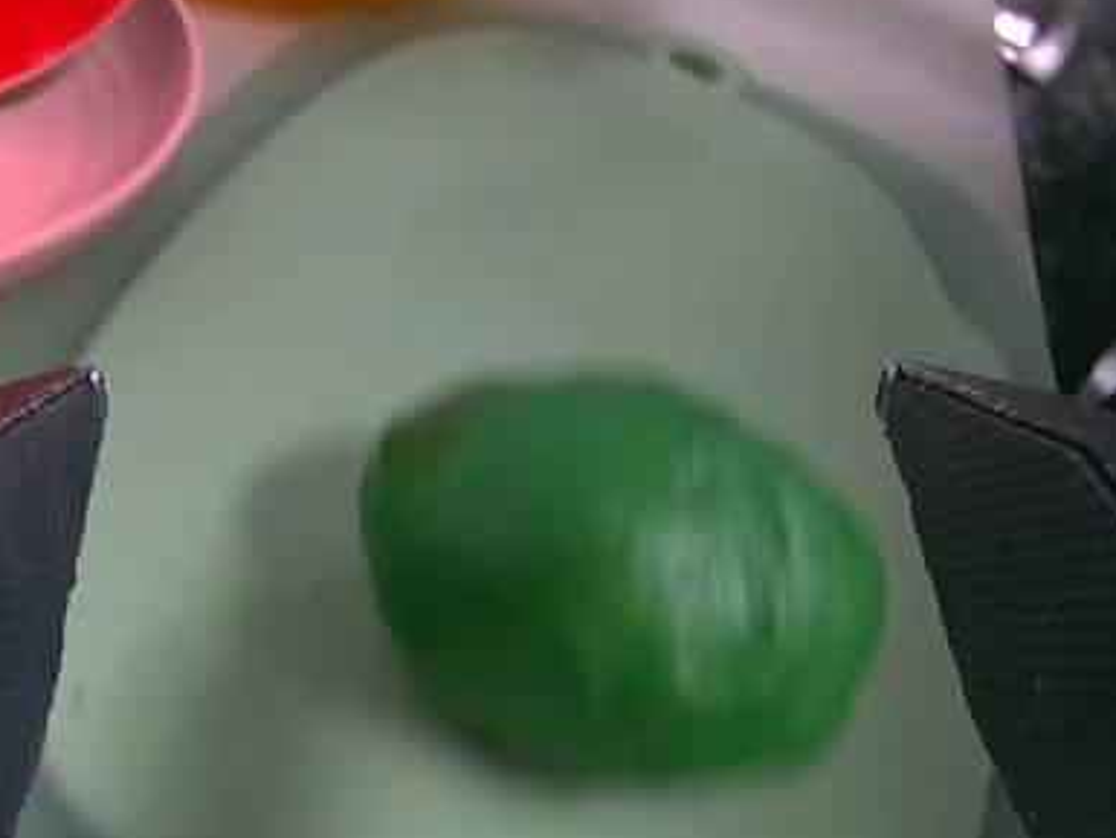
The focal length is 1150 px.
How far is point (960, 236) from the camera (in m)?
0.329
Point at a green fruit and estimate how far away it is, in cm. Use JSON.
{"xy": [618, 584], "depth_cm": 13.7}
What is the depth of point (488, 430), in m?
0.157
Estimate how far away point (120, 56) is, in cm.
26.9
